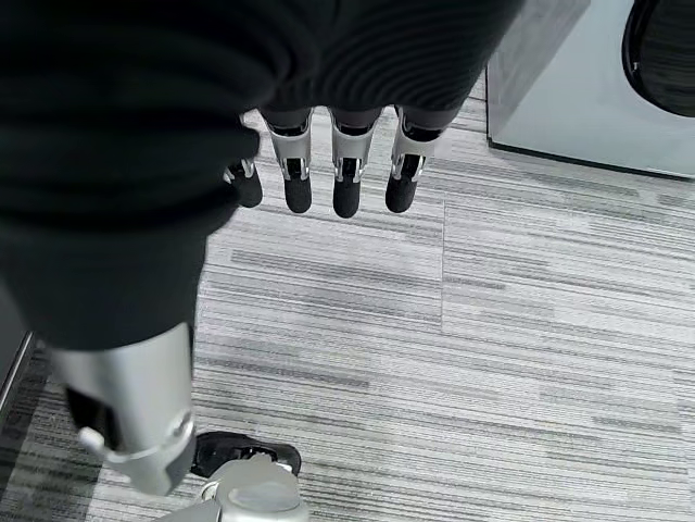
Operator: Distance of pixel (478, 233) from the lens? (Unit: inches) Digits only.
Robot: 28.6
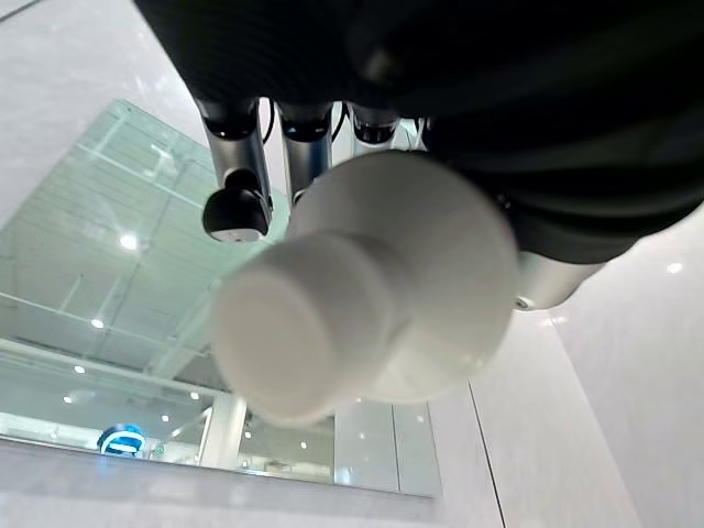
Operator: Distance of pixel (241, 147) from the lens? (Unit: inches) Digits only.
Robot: 4.3
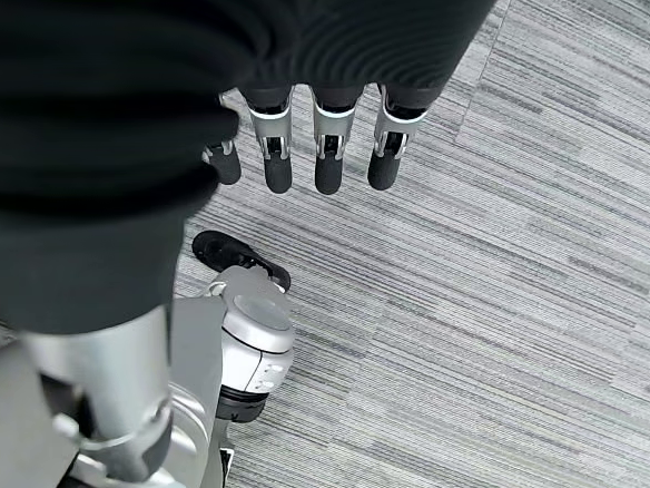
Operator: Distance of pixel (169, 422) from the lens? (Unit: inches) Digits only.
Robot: 4.3
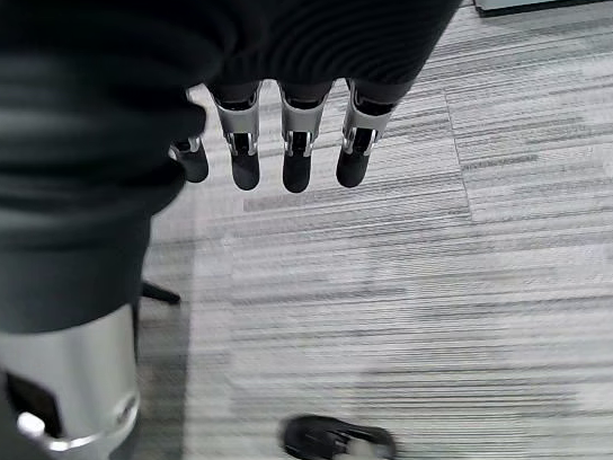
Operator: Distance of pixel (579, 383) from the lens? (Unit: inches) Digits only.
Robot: 21.4
